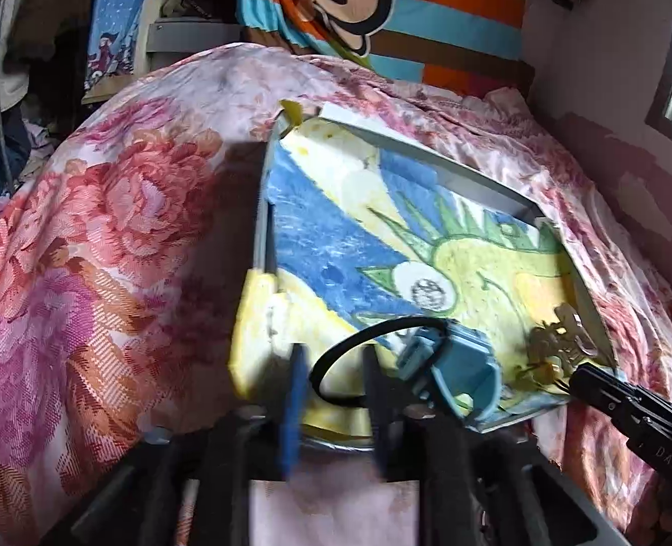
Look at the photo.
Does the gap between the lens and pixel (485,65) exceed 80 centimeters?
Yes
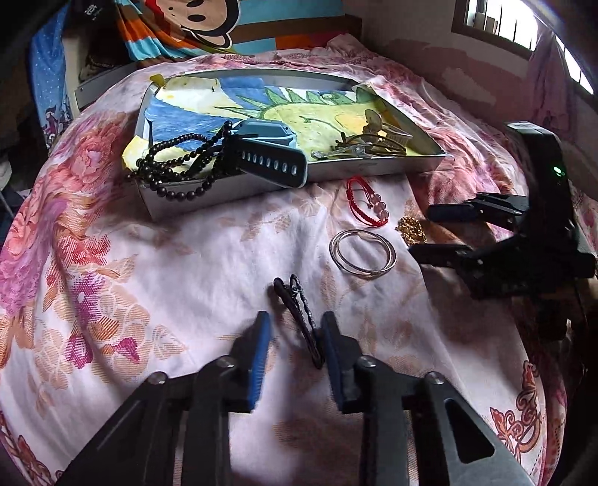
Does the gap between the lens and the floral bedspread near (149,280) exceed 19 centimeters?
No
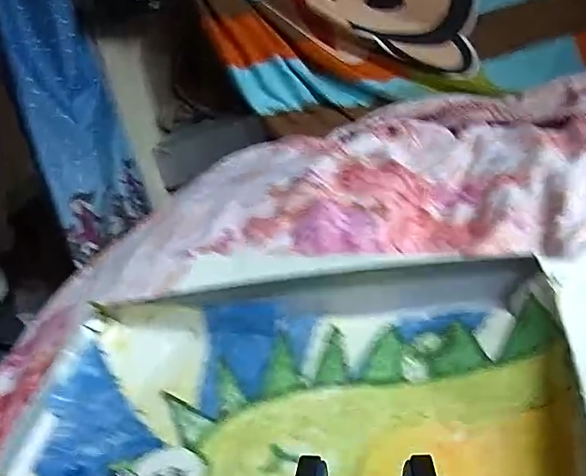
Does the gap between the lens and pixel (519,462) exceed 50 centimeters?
No
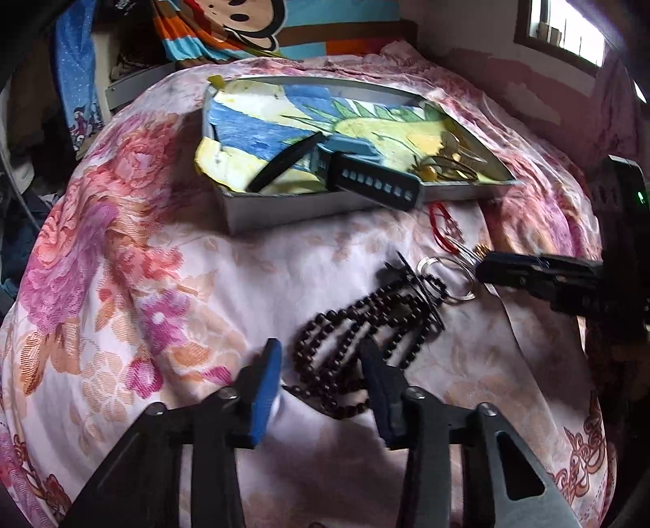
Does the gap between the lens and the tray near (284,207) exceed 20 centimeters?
No
